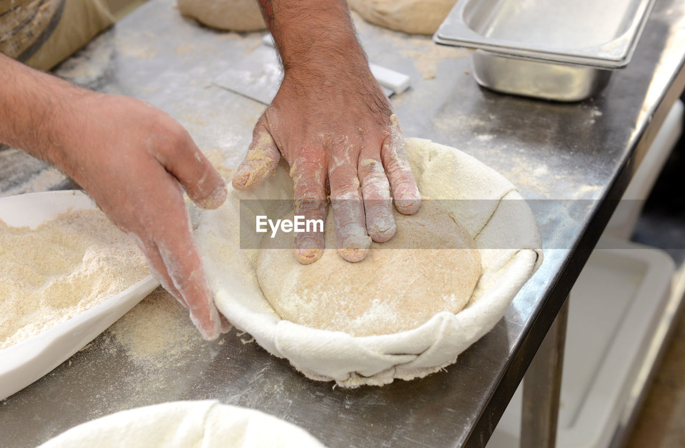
### I'm curious how long the dough ball at (376, 277) is. (Unit: inches)
6.6 inches

